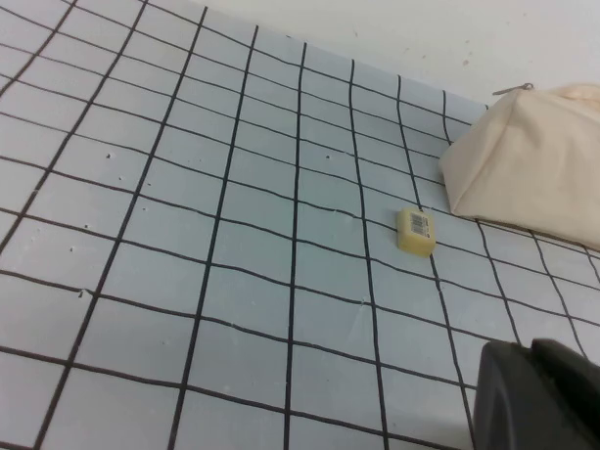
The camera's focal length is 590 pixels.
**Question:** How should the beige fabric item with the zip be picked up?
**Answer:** Pinch a fold of its soft fabric gently and lift it slowly, keeping clear of the zip pull.

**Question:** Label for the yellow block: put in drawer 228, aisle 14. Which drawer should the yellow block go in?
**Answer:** It should go in drawer 228.

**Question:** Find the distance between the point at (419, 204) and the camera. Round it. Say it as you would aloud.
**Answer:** forty-four centimetres

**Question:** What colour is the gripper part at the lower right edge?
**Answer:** Black or very dark grey.

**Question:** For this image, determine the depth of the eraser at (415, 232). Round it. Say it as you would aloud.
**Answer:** forty centimetres

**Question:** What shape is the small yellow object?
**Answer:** It is a small rectangular block with slightly rounded edges.

